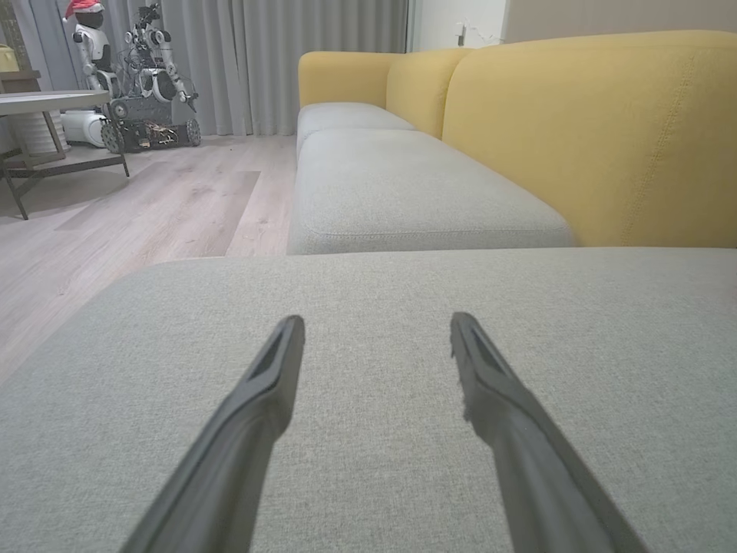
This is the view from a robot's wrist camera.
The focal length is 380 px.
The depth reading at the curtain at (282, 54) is 10.8 feet.
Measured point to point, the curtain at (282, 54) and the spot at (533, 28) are 8.1 feet apart.
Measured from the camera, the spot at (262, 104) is 11.3 feet away.
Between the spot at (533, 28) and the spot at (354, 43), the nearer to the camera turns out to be the spot at (533, 28).
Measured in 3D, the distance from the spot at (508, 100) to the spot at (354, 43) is 9.2 feet.
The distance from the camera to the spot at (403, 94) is 7.3 feet.
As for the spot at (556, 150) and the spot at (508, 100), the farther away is the spot at (508, 100).
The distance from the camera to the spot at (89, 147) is 9.5 feet.
